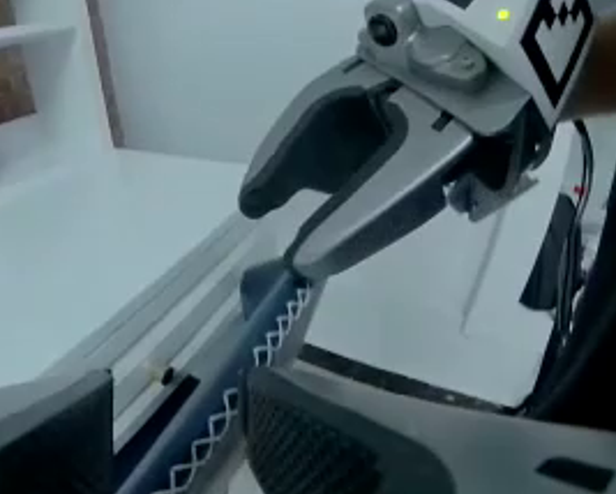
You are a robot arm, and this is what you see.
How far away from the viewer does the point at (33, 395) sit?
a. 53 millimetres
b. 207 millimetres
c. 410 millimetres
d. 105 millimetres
a
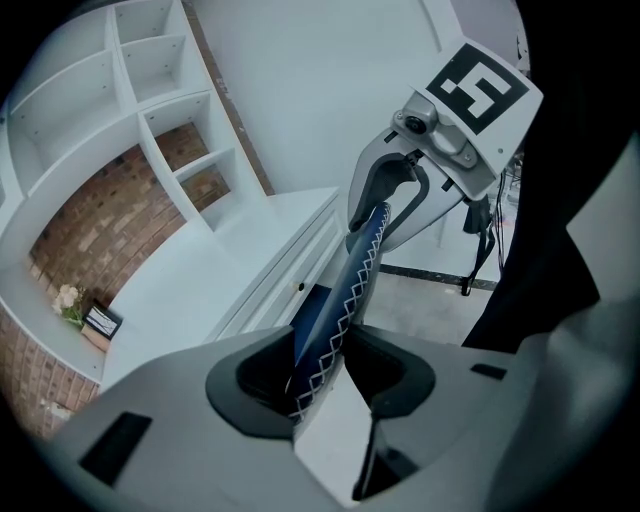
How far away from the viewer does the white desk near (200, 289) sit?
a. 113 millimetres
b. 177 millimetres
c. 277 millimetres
c
